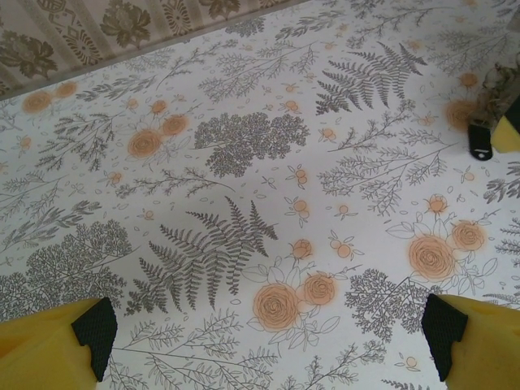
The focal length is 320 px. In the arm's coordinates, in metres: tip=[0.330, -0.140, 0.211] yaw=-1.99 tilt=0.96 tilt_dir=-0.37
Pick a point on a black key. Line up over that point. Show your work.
Black key: pixel (479, 144)
Spot straight below the gripper: (286, 348)
Error right in the picture ~ 0.209 m
Error up in the picture ~ 0.186 m
Picture right, in the arm's axes = (cos(yaw), sin(yaw)) = (cos(-1.99), sin(-1.99)) = (-0.407, -0.913)
Picture up, in the arm's axes = (-sin(yaw), cos(yaw)) = (0.913, -0.407)
Move = error right * picture right + error up * picture up = 0.209 * (-0.407, -0.913) + 0.186 * (0.913, -0.407) = (0.085, -0.267) m
New position = tip + move = (0.330, -0.140) + (0.085, -0.267) = (0.415, -0.407) m
Length of the move = sqrt(0.085**2 + (-0.267)**2) = 0.280 m
Lined up already (within 0.02 m)? 0.280 >= 0.02, so no
